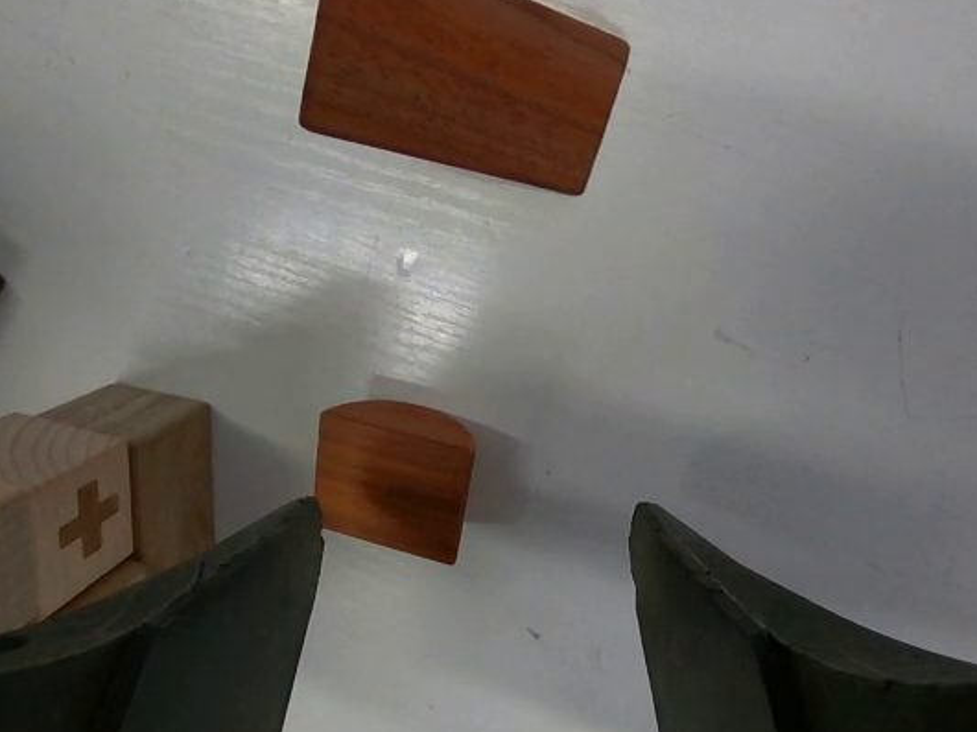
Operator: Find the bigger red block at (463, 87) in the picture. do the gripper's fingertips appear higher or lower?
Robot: Lower
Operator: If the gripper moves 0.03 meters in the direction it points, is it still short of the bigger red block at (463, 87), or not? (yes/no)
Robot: Yes
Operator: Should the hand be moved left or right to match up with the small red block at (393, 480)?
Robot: Left
